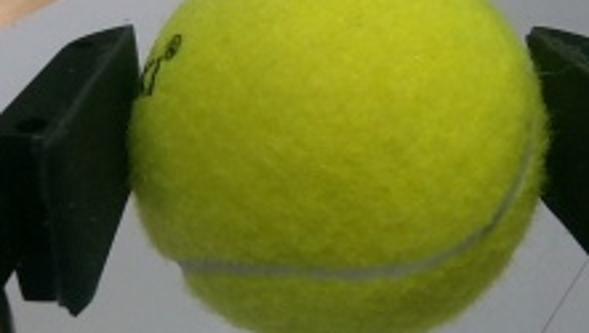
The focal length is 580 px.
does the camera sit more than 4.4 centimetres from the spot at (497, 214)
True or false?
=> True
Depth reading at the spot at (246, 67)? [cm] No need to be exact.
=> 8
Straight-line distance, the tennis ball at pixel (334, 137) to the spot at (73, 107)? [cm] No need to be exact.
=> 4
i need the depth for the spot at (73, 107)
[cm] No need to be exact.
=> 8
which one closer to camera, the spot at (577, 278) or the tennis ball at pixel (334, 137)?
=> tennis ball at pixel (334, 137)
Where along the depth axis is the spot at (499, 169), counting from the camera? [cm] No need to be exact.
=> 9
